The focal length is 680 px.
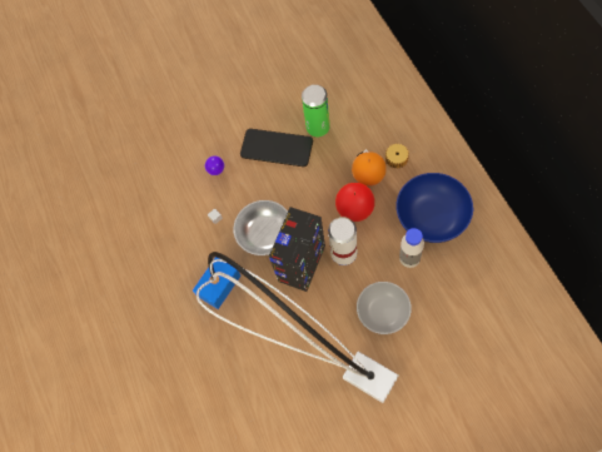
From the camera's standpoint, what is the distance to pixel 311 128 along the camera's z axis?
1.468 meters

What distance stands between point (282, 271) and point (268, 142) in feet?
1.118

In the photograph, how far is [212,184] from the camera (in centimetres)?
147.8

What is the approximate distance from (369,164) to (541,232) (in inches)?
21.01

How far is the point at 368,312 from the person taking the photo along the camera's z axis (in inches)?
52.61

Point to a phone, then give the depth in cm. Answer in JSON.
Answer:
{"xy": [277, 147], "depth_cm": 149.1}

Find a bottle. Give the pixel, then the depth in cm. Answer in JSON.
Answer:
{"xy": [411, 248], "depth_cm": 128.3}

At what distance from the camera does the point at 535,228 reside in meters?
1.680

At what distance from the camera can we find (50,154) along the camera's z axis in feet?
5.059

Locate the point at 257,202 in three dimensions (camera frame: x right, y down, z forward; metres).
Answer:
(-0.092, -0.050, 1.415)

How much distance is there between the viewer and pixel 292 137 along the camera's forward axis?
1497mm

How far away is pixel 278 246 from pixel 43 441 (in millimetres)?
591

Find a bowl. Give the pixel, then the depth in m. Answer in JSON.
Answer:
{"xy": [259, 226], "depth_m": 1.427}

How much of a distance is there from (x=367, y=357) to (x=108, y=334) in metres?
0.522

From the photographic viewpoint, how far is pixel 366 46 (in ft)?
5.190

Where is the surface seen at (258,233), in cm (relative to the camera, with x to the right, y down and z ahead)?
(-8.9, 1.5, 142.1)

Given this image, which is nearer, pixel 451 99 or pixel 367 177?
pixel 367 177

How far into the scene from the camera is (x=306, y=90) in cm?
139.1
